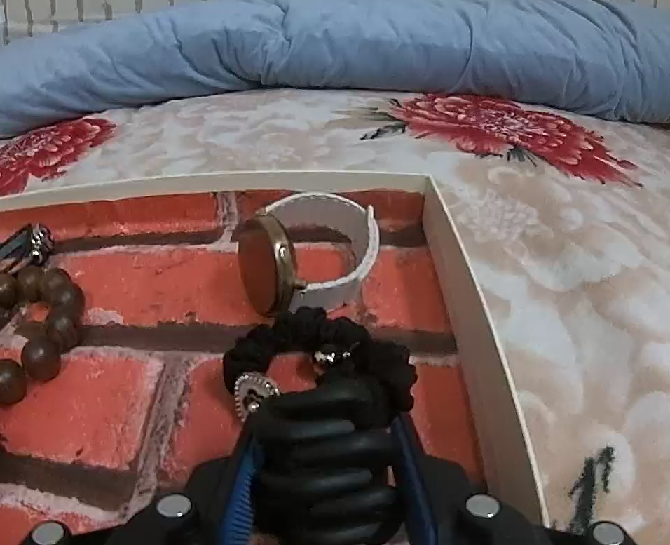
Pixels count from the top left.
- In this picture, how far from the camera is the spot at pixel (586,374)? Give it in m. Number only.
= 0.165
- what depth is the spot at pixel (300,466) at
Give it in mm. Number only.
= 91
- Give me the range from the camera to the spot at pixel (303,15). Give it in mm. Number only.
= 513
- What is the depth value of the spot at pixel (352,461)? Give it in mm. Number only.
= 91
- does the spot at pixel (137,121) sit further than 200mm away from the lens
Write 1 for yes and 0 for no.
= 1
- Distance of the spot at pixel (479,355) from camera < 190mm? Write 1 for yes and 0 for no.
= 1
